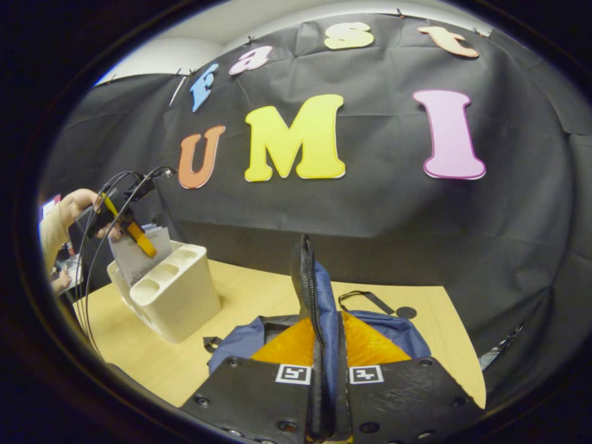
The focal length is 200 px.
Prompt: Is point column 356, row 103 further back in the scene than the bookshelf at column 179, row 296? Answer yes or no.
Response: Yes.

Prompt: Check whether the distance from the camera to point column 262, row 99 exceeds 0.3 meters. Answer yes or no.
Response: Yes.

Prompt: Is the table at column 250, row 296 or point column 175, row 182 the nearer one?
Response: table at column 250, row 296

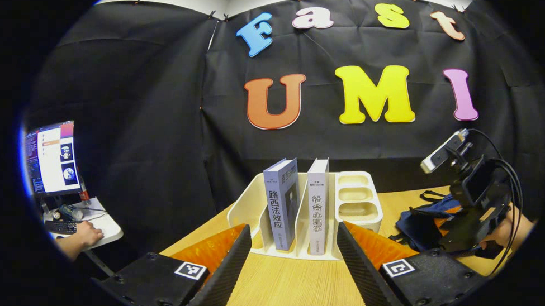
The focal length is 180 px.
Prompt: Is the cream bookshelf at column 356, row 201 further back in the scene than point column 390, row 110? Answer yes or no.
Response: No.

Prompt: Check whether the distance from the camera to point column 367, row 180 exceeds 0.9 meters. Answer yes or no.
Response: No.

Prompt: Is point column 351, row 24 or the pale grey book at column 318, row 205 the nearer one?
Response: pale grey book at column 318, row 205

